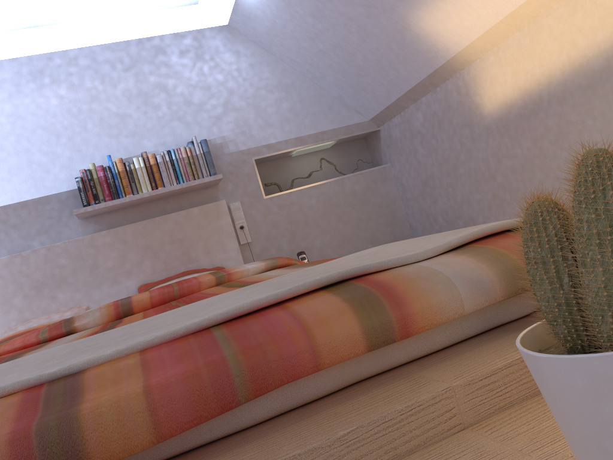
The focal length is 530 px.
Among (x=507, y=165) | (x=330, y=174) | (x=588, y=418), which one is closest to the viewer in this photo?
(x=588, y=418)

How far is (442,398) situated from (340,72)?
324 centimetres

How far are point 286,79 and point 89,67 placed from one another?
133 centimetres

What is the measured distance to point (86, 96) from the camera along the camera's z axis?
3.45 meters

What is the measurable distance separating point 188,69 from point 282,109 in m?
0.70

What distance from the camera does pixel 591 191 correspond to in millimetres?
389

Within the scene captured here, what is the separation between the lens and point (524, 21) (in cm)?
246

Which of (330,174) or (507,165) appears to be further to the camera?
(330,174)

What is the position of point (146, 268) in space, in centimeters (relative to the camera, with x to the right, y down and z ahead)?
(-101, 24, 334)

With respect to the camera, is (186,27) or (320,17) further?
(186,27)

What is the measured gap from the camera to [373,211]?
3.94 meters

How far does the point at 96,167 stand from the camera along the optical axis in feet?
10.6

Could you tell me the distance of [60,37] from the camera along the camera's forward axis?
344 cm

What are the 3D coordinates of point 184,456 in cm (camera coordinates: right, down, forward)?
(-15, 28, 66)

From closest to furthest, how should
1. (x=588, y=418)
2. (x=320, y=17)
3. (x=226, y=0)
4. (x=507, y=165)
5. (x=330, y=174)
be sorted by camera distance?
(x=588, y=418) < (x=507, y=165) < (x=320, y=17) < (x=226, y=0) < (x=330, y=174)

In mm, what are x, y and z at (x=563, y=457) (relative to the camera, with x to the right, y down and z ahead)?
(244, 216, 504)

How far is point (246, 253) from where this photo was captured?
364 centimetres

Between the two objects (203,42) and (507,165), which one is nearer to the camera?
(507,165)

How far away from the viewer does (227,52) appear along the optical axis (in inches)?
148

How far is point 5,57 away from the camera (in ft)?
10.9

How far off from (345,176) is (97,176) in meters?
1.70

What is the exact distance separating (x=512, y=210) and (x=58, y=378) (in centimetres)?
266

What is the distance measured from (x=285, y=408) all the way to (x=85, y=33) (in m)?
3.48
